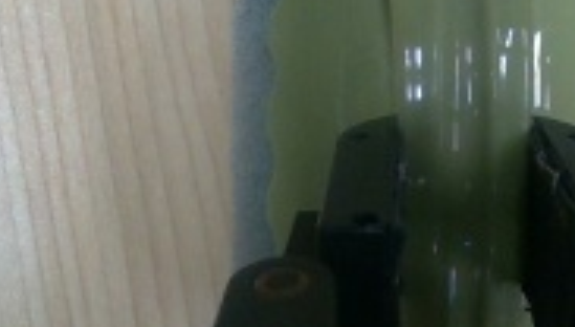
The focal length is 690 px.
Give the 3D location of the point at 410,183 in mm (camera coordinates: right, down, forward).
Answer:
(18, 3, 97)

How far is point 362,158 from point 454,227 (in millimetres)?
18

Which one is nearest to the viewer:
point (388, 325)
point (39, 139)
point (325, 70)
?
point (388, 325)

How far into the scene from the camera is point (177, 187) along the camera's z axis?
0.18 m

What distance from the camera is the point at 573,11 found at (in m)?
0.10

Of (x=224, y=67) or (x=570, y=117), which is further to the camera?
(x=224, y=67)

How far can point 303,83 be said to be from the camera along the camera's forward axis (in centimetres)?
11.1

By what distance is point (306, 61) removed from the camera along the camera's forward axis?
10.9 cm

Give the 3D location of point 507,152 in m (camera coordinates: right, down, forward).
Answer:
(0.032, -0.002, 0.095)

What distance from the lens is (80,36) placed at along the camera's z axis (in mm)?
171

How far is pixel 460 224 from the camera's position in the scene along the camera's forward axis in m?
0.10

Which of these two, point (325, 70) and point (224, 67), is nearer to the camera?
point (325, 70)

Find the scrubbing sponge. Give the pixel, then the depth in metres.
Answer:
[328,55], 0.106 metres

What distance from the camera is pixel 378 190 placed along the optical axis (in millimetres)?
82

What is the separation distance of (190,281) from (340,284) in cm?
11.5

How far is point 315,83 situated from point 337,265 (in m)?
0.04

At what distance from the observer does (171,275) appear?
18.5 cm
